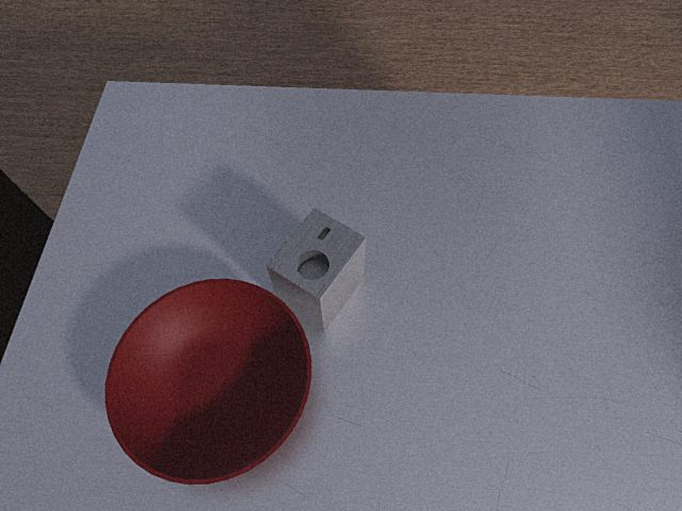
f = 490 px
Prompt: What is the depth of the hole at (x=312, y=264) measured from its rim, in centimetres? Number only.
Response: 1.7

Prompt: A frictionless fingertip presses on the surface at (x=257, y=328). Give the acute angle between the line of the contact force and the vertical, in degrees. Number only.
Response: 40

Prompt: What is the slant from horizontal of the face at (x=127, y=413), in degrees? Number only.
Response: 57

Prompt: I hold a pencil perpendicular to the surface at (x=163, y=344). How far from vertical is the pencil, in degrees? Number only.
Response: 44

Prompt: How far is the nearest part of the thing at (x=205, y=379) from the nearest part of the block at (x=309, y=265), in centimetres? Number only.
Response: 0.6

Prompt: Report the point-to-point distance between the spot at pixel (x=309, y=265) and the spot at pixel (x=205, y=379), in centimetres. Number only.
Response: 12.5

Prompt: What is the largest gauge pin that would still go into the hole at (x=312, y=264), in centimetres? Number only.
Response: 2.4

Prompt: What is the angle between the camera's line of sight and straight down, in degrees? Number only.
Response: 27

